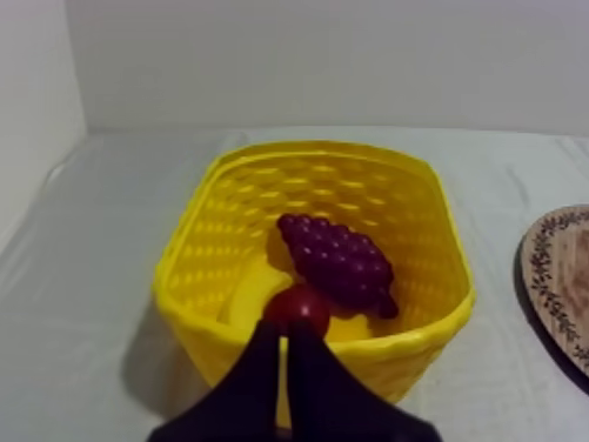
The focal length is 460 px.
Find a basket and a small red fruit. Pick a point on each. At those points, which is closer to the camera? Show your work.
Basket: pixel (361, 185), depth ≈ 40.4 cm
Small red fruit: pixel (299, 302), depth ≈ 33.5 cm
Depths: 33.5 < 40.4
Closer to the camera: small red fruit
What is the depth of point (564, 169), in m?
0.547
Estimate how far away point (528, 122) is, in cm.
64.9
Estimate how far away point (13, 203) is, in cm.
52.2
